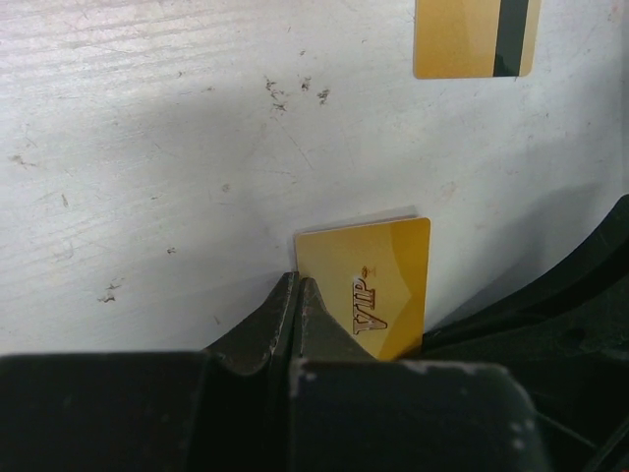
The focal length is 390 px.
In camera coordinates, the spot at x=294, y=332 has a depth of 9 cm.
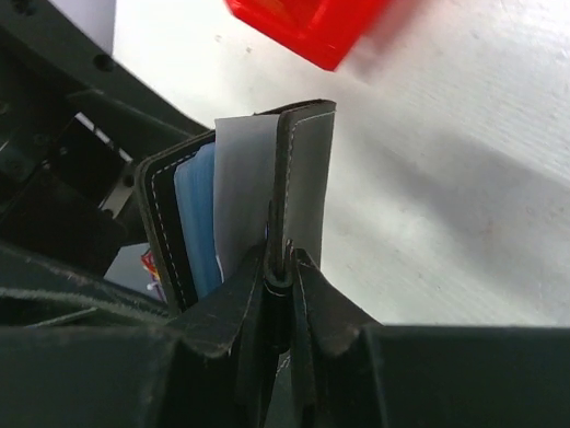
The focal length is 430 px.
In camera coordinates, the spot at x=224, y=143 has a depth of 12 cm.
